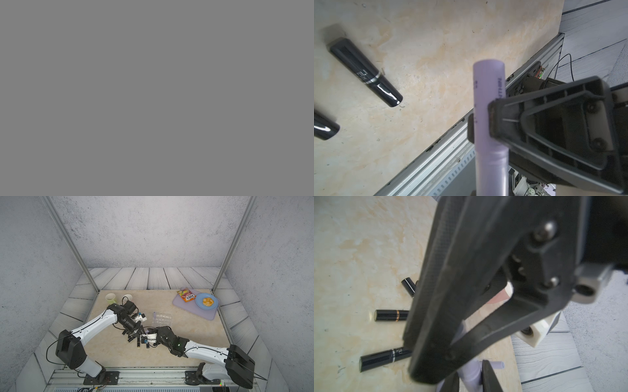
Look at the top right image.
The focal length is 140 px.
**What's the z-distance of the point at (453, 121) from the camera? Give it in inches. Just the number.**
12

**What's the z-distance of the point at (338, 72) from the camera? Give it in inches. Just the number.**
6

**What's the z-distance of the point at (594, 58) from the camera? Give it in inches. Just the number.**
22

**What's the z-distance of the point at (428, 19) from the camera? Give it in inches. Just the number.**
8

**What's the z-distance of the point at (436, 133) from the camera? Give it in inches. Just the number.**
11

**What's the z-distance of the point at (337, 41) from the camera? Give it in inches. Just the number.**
6

